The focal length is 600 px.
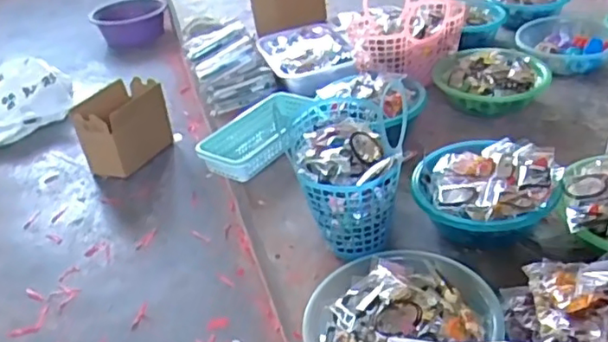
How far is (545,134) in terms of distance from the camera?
3.825ft

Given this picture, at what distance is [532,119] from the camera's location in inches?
47.90

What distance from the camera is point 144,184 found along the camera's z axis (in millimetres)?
1558

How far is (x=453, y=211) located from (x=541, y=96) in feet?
1.71

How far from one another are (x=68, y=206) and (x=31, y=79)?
2.085 ft

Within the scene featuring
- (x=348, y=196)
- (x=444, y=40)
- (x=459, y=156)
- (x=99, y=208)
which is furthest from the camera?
(x=99, y=208)

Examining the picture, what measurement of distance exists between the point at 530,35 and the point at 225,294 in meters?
0.96

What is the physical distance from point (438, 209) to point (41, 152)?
4.273 feet

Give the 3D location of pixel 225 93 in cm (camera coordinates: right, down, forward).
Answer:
(-18.6, -18.3, 144.9)

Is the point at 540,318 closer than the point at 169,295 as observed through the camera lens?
Yes

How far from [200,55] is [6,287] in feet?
2.28

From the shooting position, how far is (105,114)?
1529 mm

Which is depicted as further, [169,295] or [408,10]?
[408,10]

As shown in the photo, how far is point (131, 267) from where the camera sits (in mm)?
1309

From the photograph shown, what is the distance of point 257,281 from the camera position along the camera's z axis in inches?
47.63

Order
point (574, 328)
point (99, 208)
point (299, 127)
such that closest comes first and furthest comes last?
1. point (574, 328)
2. point (299, 127)
3. point (99, 208)

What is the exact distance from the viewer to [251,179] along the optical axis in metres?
1.18

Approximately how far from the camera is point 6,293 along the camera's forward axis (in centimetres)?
126.6

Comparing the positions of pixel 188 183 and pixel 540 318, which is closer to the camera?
pixel 540 318

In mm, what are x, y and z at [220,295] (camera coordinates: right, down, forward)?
(-162, 245, 1192)

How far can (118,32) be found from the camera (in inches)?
98.27

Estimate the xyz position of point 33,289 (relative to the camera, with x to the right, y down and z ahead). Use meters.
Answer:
(-0.555, 0.244, 1.272)

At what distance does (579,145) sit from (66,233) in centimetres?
114.2
